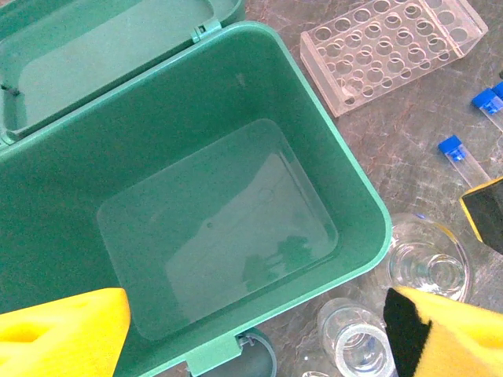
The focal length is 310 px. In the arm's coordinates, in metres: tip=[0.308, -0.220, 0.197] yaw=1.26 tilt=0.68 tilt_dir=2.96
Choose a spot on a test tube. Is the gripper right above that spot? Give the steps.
Test tube: pixel (451, 147)
Spot straight below the gripper: (276, 275)
Gap right in the picture ≈ 0.153 m
Gap up in the picture ≈ 0.105 m
Picture right, in the arm's axes = (cos(yaw), sin(yaw)) = (cos(1.26), sin(1.26)) = (0.306, 0.952)
Picture up, in the arm's axes = (-sin(yaw), cos(yaw)) = (-0.952, 0.306)
Move = gap right · picture right + gap up · picture up = 0.153 · (0.306, 0.952) + 0.105 · (-0.952, 0.306) = (-0.053, 0.178) m
Goal = tip + move = (0.308, -0.220) + (-0.053, 0.178) = (0.255, -0.042) m
Length of the move = √((-0.053)² + 0.178²) = 0.186 m
Lined up (within 0.02 m)? 0.186 ≥ 0.02, so no
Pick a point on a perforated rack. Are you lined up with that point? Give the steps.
Perforated rack: pixel (369, 51)
Spot straight below the gripper: (276, 275)
Gap right in the picture ≈ 0.092 m
Gap up in the picture ≈ 0.195 m
Picture right, in the arm's axes = (cos(yaw), sin(yaw)) = (cos(1.26), sin(1.26)) = (0.306, 0.952)
Picture up, in the arm's axes = (-sin(yaw), cos(yaw)) = (-0.952, 0.306)
Move = gap right · picture right + gap up · picture up = 0.092 · (0.306, 0.952) + 0.195 · (-0.952, 0.306) = (-0.157, 0.147) m
Goal = tip + move = (0.308, -0.220) + (-0.157, 0.147) = (0.151, -0.073) m
Length of the move = √((-0.157)² + 0.147²) = 0.215 m
Lined up (within 0.02 m)? 0.215 ≥ 0.02, so no
